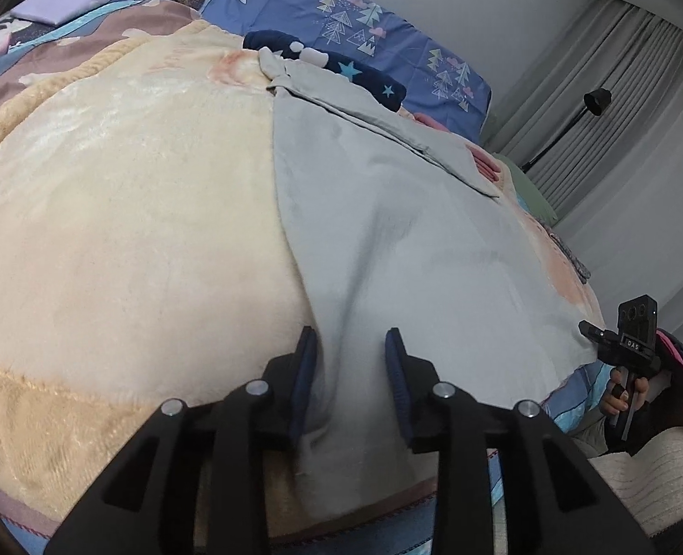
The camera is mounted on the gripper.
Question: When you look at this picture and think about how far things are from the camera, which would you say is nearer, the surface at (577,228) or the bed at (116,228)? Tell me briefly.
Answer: Going with the bed at (116,228).

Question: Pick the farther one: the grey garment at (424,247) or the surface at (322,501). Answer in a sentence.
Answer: The grey garment at (424,247) is the farther one.

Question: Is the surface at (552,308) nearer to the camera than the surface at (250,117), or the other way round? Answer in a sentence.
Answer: It looks like the surface at (250,117) is nearer.

